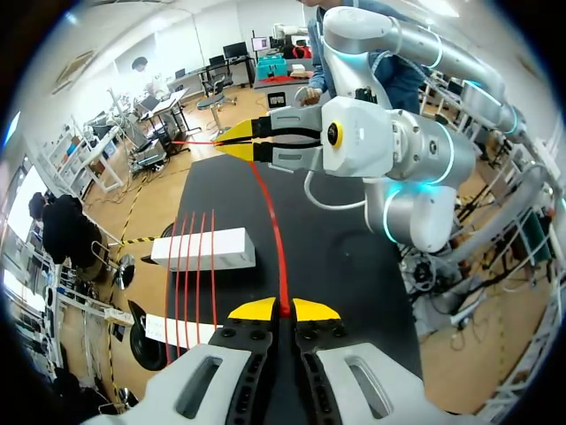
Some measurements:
Operator: What's the as-the-crow-flies distance from pixel [356, 200] to pixel [322, 165]? (Unit: centimetres) Digits only.
Robot: 41.9
Operator: Distance, pixel [439, 150] to pixel [211, 243]? (Unit: centimetres) Digits only.
Robot: 46.4
Operator: What is the depth value of pixel [189, 243]? (Unit: centimetres) Digits only.
Robot: 41.6
Operator: How much further away from here is pixel [261, 75] than pixel [439, 150]? (Unit: centimetres) Digits only.
Robot: 122.1
Operator: Which of pixel [356, 200] and pixel [271, 124] is at the front, depth-wise?
Robot: pixel [271, 124]
Operator: how about pixel [211, 243], is it farther than 30 centimetres from the camera
Write 1 for yes and 0 for no.
Robot: 1
Operator: What's the distance between pixel [261, 75] and pixel [189, 243]? (Unit: centimetres) Digits only.
Robot: 171.4
